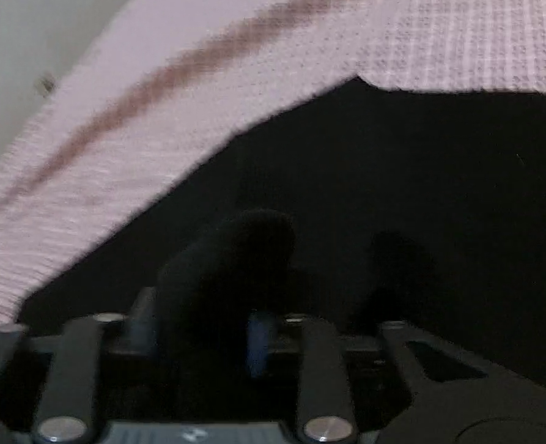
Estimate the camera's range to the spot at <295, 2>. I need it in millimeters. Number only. 344
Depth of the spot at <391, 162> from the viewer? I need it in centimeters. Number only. 21.0
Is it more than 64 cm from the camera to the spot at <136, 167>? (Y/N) N.
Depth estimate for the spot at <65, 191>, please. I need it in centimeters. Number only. 37.9
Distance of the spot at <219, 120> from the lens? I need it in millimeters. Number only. 311
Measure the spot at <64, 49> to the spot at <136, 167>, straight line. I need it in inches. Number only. 68.8
